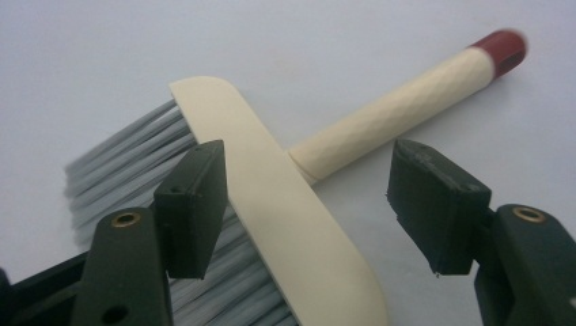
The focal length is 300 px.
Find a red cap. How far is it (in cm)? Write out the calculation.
Location: (503, 44)
Opposite edges: (492, 33), (514, 67)
Apparent size = √((514 - 492)² + (67 - 33)²) = 40 px
Real size ≈ 2.2 cm
Distance = focal length · real size / apparent size = 300 · 2.2 / 40 = 16.5 cm
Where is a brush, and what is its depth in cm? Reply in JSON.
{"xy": [117, 174], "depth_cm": 15.9}
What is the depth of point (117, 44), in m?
0.224
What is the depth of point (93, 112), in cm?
18.7
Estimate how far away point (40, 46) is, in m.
0.232
